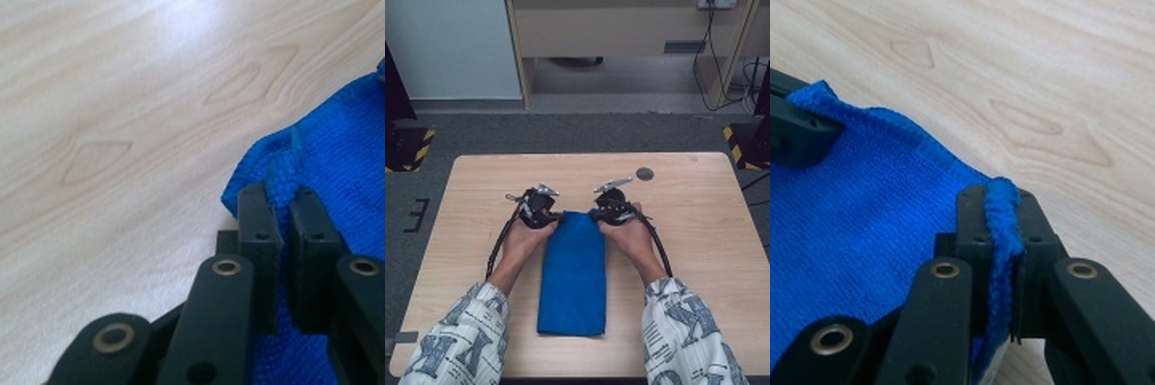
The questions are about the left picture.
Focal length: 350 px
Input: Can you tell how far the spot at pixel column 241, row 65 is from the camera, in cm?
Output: The camera is 16.9 centimetres from the spot at pixel column 241, row 65.
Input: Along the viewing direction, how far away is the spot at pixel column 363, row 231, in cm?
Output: It's roughly 11.1 centimetres from the lens.
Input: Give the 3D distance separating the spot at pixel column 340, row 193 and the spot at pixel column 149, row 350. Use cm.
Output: Around 8.1 centimetres.
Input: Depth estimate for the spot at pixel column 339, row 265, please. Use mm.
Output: Close to 67 millimetres.
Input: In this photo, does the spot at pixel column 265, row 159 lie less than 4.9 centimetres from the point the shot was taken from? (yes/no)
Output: No
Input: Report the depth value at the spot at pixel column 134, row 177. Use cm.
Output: The spot at pixel column 134, row 177 sits about 14.4 centimetres away.
